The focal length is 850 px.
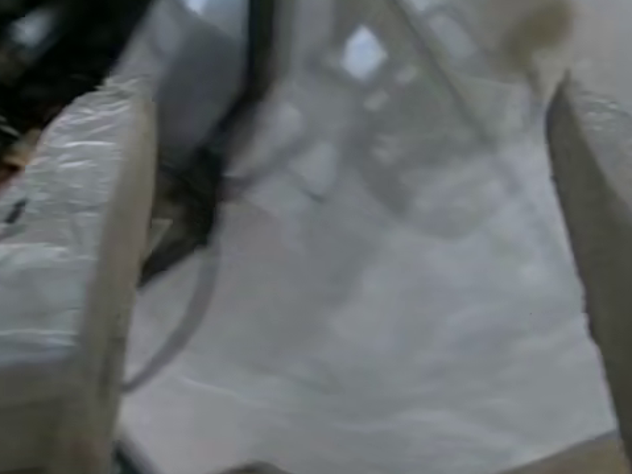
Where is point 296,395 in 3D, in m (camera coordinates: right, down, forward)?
(-0.023, 0.176, 0.970)

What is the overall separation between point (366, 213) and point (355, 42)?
6.82 inches

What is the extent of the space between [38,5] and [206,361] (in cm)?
48.9

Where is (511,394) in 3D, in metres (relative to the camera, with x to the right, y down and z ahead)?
(0.199, 0.159, 0.891)

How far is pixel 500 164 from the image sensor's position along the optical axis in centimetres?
79.7

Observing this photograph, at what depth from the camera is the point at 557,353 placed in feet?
2.816

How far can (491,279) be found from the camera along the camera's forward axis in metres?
0.848

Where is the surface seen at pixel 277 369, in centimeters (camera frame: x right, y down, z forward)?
(-4.4, 14.6, 96.3)

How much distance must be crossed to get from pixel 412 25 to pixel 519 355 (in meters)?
0.348

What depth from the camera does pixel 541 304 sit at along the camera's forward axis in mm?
842

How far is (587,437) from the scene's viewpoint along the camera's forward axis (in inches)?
34.92

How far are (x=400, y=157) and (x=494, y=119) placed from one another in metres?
0.098

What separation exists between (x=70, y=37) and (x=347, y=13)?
0.905ft

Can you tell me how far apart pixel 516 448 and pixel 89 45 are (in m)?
0.605

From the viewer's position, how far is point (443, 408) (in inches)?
36.26

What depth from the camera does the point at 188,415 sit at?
102.8 cm

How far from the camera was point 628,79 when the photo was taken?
2.420 feet

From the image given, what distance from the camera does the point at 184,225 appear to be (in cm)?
64.6
